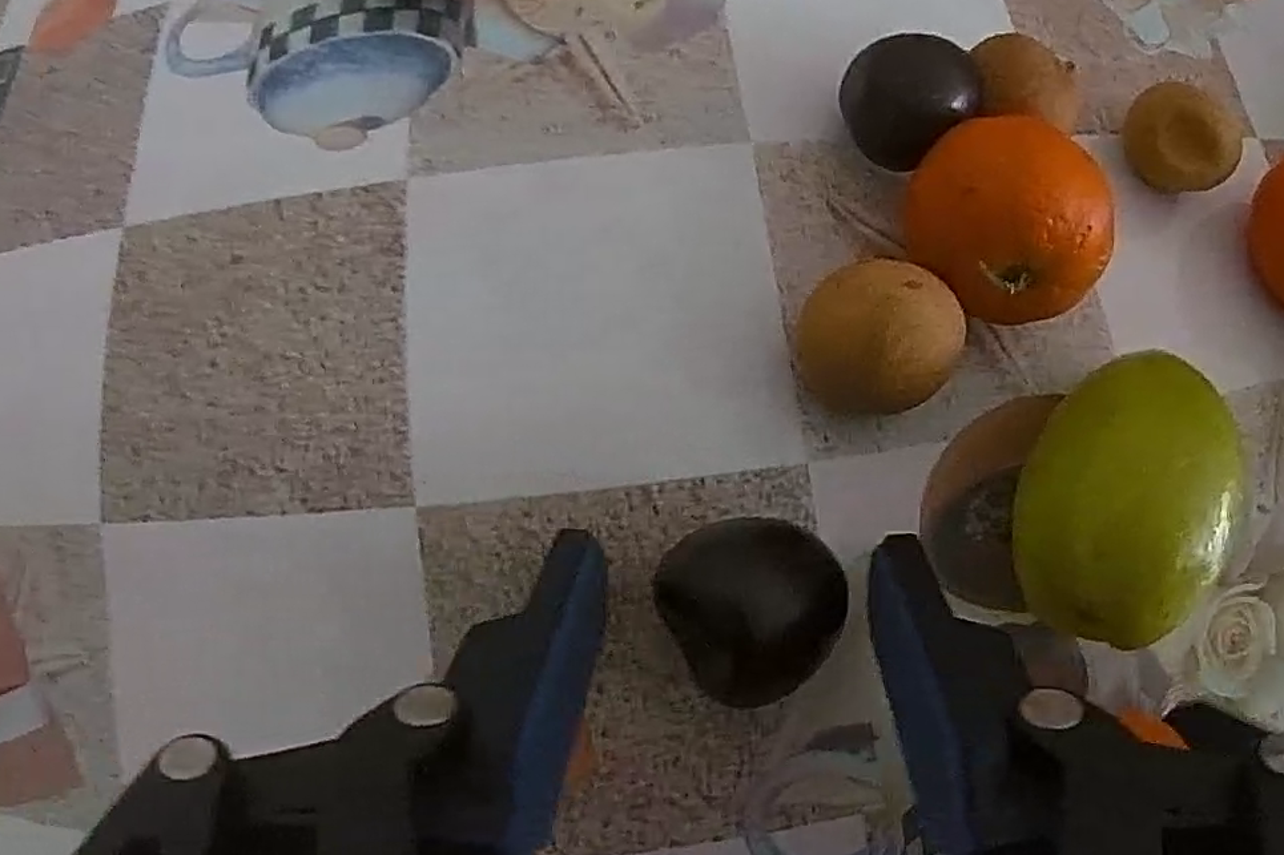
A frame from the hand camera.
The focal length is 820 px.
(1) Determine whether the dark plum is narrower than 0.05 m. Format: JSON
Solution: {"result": true}
